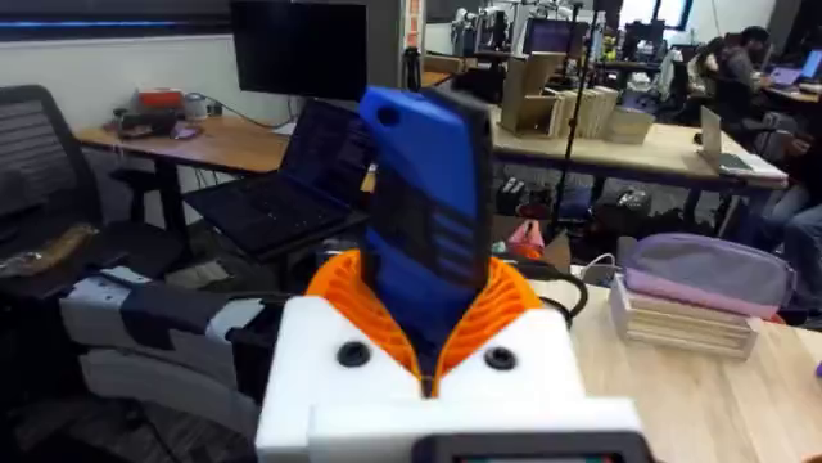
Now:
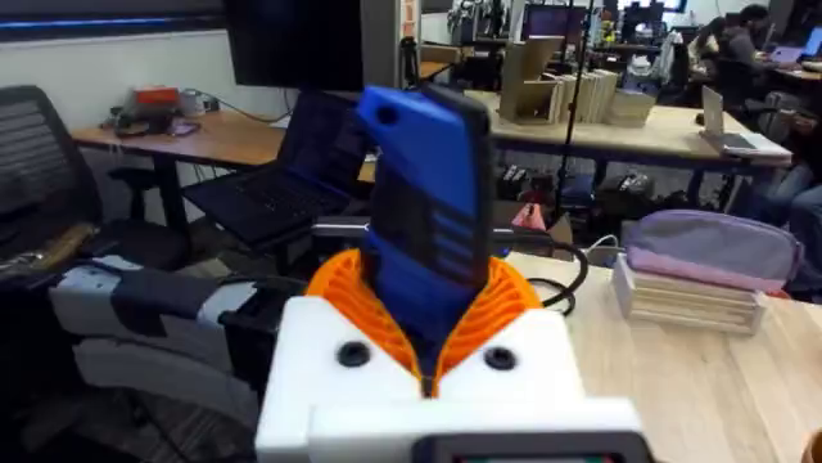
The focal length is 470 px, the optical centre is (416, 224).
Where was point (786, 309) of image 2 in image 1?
[779, 334]
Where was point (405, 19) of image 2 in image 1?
[409, 30]
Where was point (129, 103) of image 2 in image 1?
[132, 105]
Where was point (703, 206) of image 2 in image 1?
[699, 225]
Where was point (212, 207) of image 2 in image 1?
[211, 212]
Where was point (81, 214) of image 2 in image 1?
[81, 214]
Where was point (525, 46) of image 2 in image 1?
[527, 62]
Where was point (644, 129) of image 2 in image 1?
[642, 146]
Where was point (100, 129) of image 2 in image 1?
[103, 130]
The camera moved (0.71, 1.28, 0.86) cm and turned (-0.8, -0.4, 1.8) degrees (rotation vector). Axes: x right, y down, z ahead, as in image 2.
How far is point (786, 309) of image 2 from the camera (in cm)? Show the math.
Same point in image 1: (779, 334)
Lens distortion: small
With the camera's turn undone = (779, 334) rotated by (0.8, 0.4, -1.8) degrees = (786, 316)
Parallax in y = 316 − 309 = 7 px, too small to triangulate
Estimated depth ≈ 77.8 cm
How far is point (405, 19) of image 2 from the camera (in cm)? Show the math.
Same point in image 1: (409, 30)
Lens distortion: small
With the camera's turn undone = (409, 30) rotated by (0.8, 0.4, -1.8) degrees = (406, 23)
Parallax in y = 23 − 19 = 4 px, too small to triangulate
Estimated depth ≈ 275.4 cm
